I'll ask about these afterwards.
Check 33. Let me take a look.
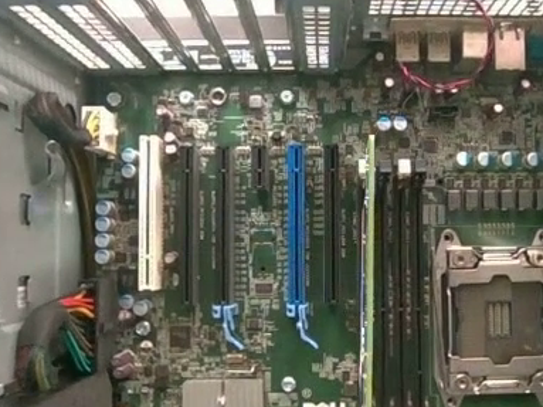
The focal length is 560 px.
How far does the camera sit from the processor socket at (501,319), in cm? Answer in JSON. {"result_cm": 30.6}
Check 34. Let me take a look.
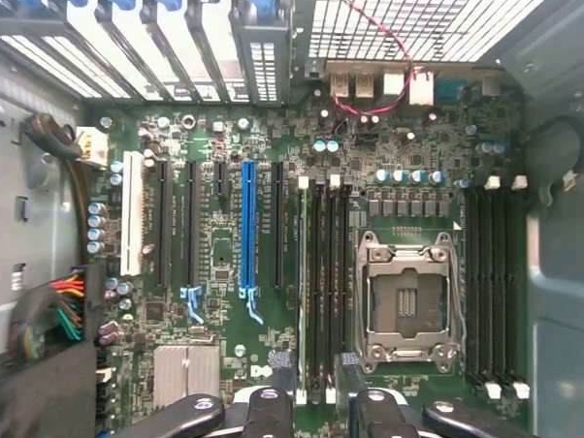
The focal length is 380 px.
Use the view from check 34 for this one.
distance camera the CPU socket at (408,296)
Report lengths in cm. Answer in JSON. {"result_cm": 27.8}
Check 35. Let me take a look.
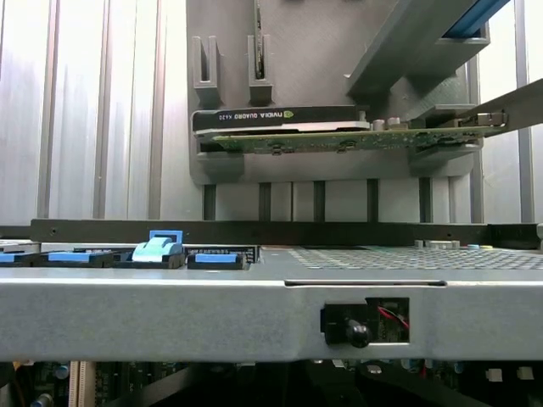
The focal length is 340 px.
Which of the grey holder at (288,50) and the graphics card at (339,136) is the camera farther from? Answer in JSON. {"result": "grey holder"}
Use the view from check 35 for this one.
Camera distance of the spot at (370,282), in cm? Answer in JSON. {"result_cm": 7.5}
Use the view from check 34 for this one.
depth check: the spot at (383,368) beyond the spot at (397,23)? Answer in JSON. {"result": true}
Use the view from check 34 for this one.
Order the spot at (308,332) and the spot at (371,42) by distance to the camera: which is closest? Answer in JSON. {"result": "spot at (371,42)"}
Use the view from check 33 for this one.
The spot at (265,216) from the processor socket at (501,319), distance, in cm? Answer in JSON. {"result_cm": 14.9}
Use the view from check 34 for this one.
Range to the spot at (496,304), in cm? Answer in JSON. {"result_cm": 27.9}
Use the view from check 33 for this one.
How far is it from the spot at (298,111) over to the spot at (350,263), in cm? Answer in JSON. {"result_cm": 9.4}
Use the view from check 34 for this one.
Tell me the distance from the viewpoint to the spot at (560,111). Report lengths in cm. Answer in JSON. {"result_cm": 24.7}
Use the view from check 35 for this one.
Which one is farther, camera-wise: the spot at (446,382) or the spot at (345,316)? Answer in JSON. {"result": "spot at (446,382)"}
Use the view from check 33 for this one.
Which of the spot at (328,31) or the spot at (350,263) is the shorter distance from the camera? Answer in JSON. {"result": "spot at (328,31)"}
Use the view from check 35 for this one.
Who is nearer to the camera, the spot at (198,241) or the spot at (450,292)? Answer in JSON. {"result": "spot at (450,292)"}
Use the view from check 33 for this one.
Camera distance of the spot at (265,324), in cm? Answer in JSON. {"result_cm": 32.2}
